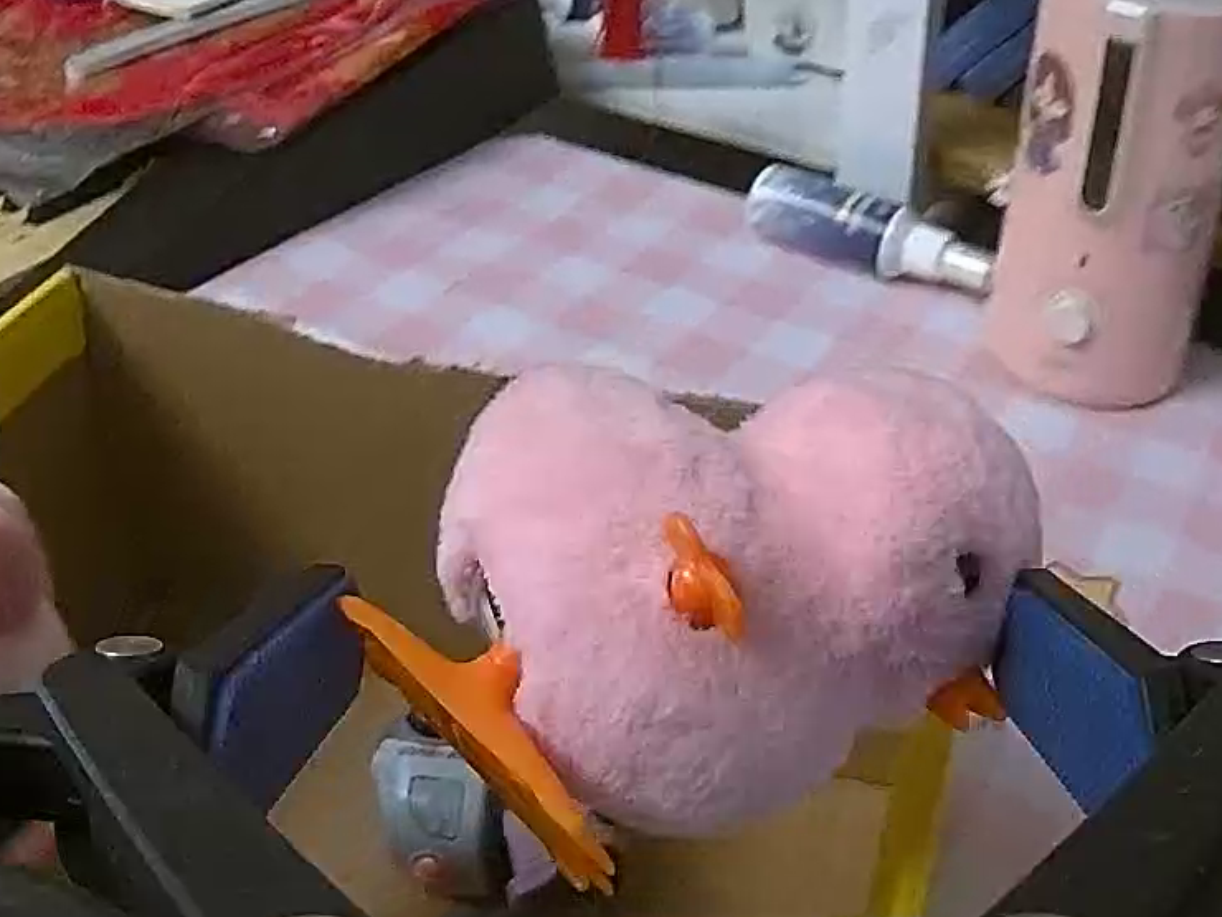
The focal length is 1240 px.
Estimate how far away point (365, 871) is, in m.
0.28
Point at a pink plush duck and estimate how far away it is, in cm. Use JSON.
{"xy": [763, 585], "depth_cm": 12.2}
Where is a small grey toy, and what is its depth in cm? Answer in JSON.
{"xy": [433, 810], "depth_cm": 26.2}
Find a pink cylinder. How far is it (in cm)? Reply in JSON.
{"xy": [1122, 174], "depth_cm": 41.8}
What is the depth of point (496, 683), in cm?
12.4
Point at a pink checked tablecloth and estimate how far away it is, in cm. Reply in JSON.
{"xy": [648, 255], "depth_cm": 56.5}
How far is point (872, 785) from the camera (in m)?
0.31
